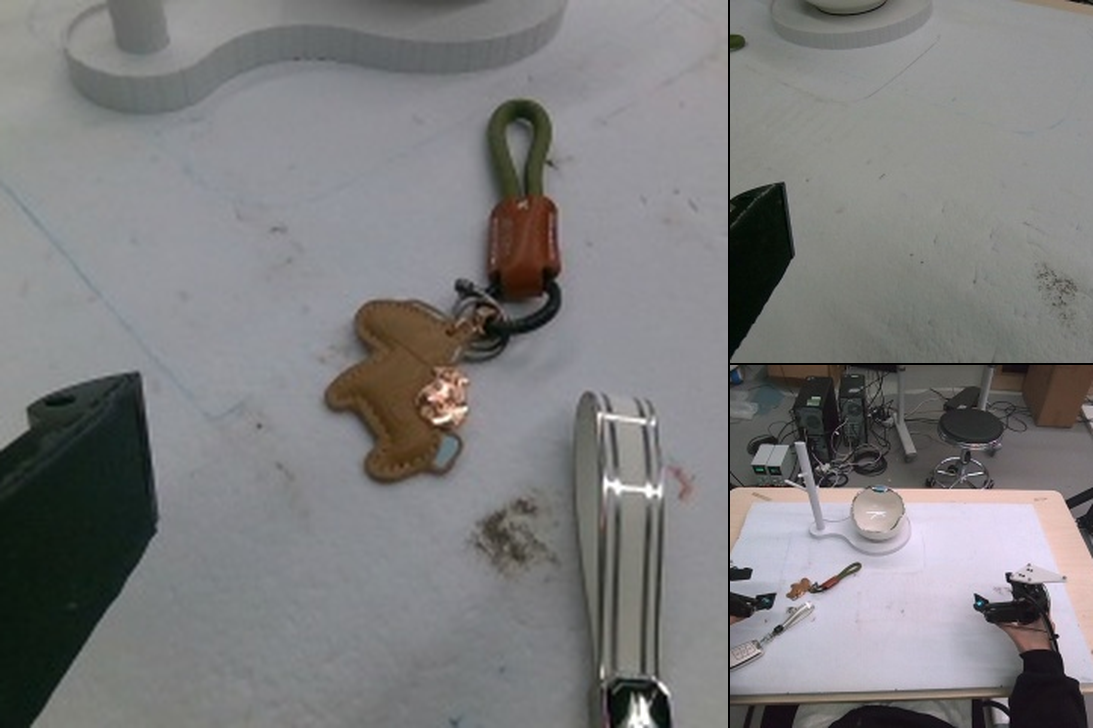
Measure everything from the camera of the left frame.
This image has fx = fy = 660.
Question: Find the depth of the dog-shaped leather keychain @ (408,380). Use millimeters. A rough figure will do. Leave out the unit.
Answer: 191

Question: depth from camera for the silver key strap @ (620,532)
Use millimeters. A rough figure will do. Leave out the unit.
Answer: 158

Question: Of the spot at pixel (690,562) and the spot at pixel (431,46), which has the smaller depth?
Answer: spot at pixel (690,562)

Question: Distance from camera: which is greater, the spot at pixel (235,578) or the spot at pixel (450,429)?
Answer: spot at pixel (450,429)

